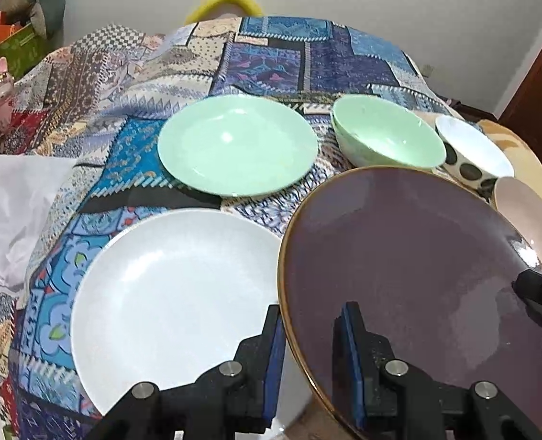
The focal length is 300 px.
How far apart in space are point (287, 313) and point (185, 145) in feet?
0.879

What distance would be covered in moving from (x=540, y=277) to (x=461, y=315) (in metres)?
0.072

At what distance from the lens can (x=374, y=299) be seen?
13.2 centimetres

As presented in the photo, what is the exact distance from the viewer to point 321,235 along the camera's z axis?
0.469 feet

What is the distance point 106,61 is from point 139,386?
0.907 meters

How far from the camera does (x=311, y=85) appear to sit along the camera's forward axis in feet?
1.911

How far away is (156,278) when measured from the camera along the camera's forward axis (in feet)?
0.731

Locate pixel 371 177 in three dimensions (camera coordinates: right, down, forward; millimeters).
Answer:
(60, -26, 171)

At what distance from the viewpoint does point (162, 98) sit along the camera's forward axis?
1.628ft

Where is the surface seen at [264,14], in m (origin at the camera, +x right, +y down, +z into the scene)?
(-0.075, -1.058, 1.250)

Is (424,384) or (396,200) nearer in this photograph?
(424,384)

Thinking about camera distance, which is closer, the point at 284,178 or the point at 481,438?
the point at 481,438

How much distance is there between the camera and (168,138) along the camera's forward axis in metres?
0.317

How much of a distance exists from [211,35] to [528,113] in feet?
7.231

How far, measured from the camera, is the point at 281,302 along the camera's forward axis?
11.2 cm

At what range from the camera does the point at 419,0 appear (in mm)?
1162

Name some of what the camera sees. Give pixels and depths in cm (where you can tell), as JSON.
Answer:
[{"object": "folded white cloth", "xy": [0, 216]}, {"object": "dark purple plate", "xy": [416, 283], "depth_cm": 14.2}, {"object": "green plate", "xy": [239, 149], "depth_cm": 33.5}, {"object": "green bowl", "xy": [385, 137], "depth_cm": 36.3}, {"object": "patchwork blue cloth", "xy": [296, 54], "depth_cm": 66.8}, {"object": "white spotted bowl", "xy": [476, 154], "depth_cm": 38.0}]

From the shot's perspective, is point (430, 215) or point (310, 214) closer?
point (310, 214)
